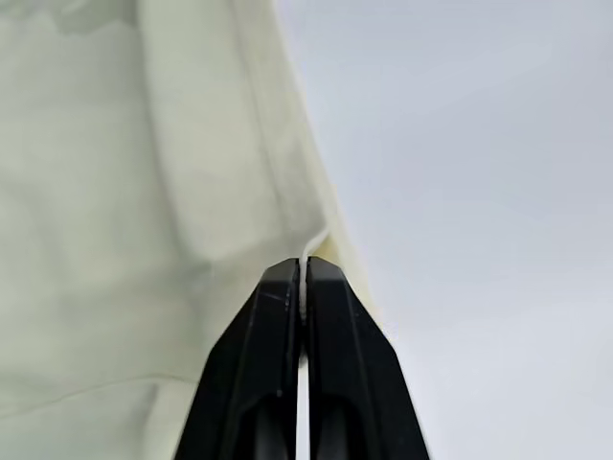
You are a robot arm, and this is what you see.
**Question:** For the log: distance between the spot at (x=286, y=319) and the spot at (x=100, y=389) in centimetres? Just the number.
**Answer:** 11.2

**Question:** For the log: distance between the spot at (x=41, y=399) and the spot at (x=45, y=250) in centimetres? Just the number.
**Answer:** 6.8

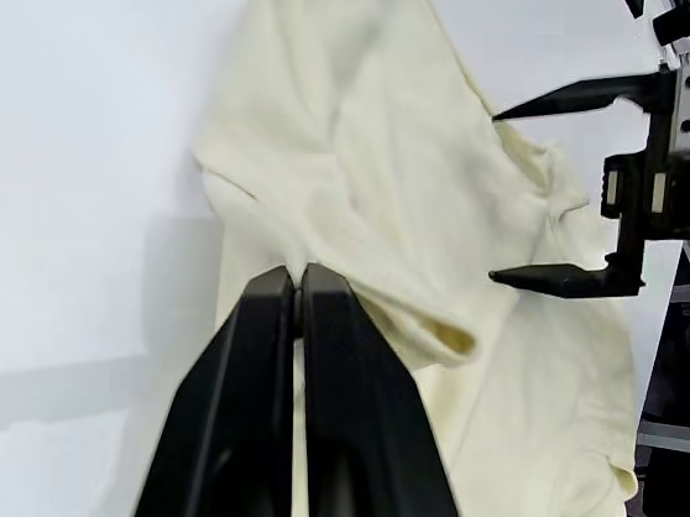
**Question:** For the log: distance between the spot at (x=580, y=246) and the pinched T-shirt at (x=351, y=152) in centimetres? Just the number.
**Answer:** 22.5

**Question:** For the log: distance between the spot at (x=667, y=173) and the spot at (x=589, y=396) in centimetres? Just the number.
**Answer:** 17.4

